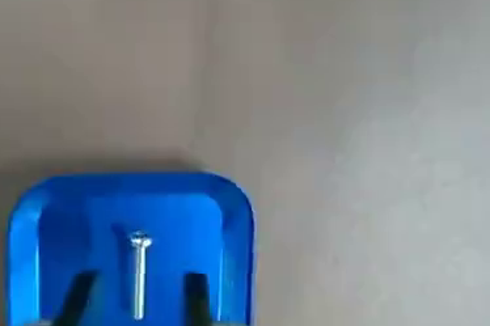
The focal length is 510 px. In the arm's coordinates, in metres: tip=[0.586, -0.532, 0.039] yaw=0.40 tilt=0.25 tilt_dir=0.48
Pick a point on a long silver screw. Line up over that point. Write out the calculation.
Long silver screw: at (138, 275)
Where the gripper would land: (132, 274)
Error right in the image ≈ 0.002 m
Error up in the image ≈ -0.001 m
Image right, in the arm's axes = (cos(yaw), sin(yaw)) = (cos(0.40), sin(0.40)) = (0.921, 0.389)
Image up, in the arm's axes = (-sin(yaw), cos(yaw)) = (-0.389, 0.921)
Move = error right * image right + error up * image up = 0.002 * (0.921, 0.389) + (-0.001) * (-0.389, 0.921) = (0.002, 0.000) m
Goal = tip + move = (0.586, -0.532) + (0.002, 0.000) = (0.588, -0.532) m
Distance to move = sqrt(0.002^2 + 0.000^2) = 0.002 m
Lined up to begin with (within 0.02 m)? 0.002 < 0.02, so yes
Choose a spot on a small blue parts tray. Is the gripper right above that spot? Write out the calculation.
Small blue parts tray: at (127, 220)
Where the gripper would land: (132, 274)
Error right in the image ≈ -0.001 m
Error up in the image ≈ 0.019 m
Image right, in the arm's axes = (cos(yaw), sin(yaw)) = (cos(0.40), sin(0.40)) = (0.921, 0.389)
Image up, in the arm's axes = (-sin(yaw), cos(yaw)) = (-0.389, 0.921)
Move = error right * image right + error up * image up = -0.001 * (0.921, 0.389) + 0.019 * (-0.389, 0.921) = (-0.008, 0.017) m
Goal = tip + move = (0.586, -0.532) + (-0.008, 0.017) = (0.578, -0.515) m
Distance to move = sqrt((-0.008)^2 + 0.017^2) = 0.019 m
Lined up (within 0.02 m)? 0.019 < 0.02, so yes
